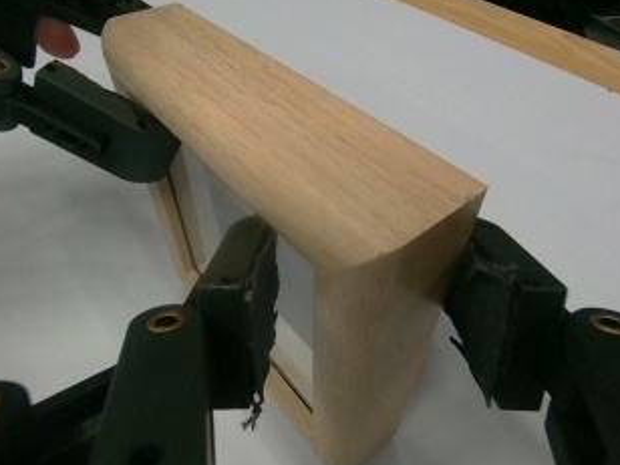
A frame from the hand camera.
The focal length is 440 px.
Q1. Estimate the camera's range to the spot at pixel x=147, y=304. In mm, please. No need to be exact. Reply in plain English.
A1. From where the picture was taken, the spot at pixel x=147, y=304 is about 211 millimeters away.

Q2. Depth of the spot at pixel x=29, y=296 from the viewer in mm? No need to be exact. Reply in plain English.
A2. In camera coordinates, the spot at pixel x=29, y=296 has a depth of 218 millimeters.

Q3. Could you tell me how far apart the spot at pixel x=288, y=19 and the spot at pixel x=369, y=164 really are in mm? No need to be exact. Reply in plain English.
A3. The distance separating the spot at pixel x=288, y=19 and the spot at pixel x=369, y=164 is roughly 361 millimeters.

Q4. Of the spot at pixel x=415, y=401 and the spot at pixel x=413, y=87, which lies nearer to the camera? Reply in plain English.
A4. Measured from the camera, the closer of the spot at pixel x=415, y=401 and the spot at pixel x=413, y=87 is the spot at pixel x=415, y=401.

